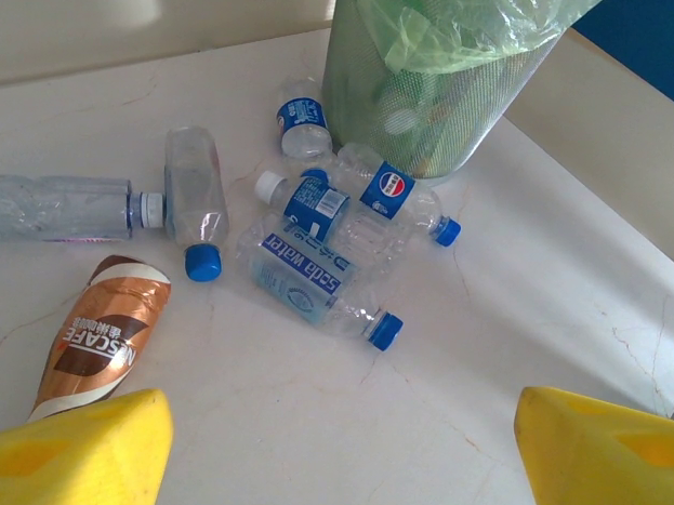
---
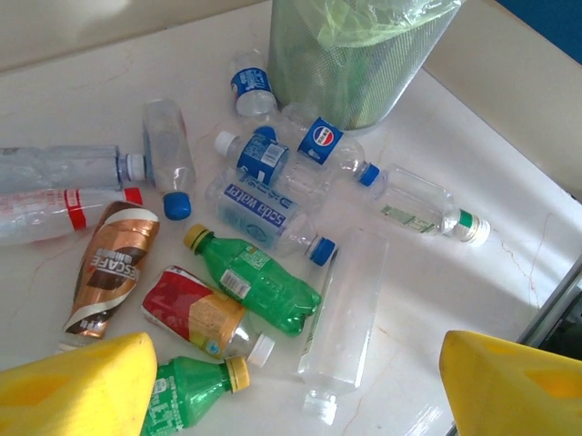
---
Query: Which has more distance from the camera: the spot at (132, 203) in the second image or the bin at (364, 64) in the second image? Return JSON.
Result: {"estimate": "bin at (364, 64) in the second image"}
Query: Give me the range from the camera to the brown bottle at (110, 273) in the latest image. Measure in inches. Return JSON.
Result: {"estimate_in": 13.4}
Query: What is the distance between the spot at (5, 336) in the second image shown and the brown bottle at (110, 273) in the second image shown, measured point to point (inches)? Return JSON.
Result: {"estimate_in": 4.8}
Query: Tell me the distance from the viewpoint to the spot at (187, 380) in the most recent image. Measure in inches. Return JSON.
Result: {"estimate_in": 12.1}
